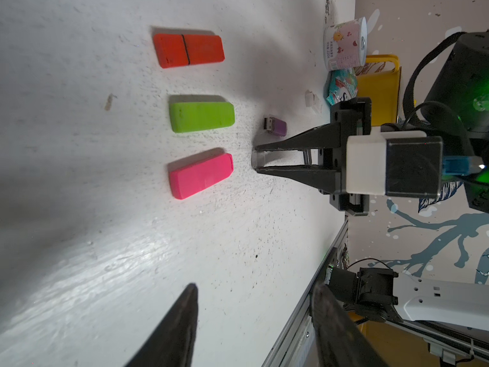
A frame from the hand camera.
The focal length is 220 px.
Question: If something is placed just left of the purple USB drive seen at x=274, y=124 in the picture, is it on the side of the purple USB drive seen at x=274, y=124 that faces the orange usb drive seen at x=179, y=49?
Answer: yes

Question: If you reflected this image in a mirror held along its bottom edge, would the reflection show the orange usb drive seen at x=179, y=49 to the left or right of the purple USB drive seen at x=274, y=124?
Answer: left

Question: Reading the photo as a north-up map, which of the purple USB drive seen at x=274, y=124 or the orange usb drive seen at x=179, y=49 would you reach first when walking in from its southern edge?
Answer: the purple USB drive

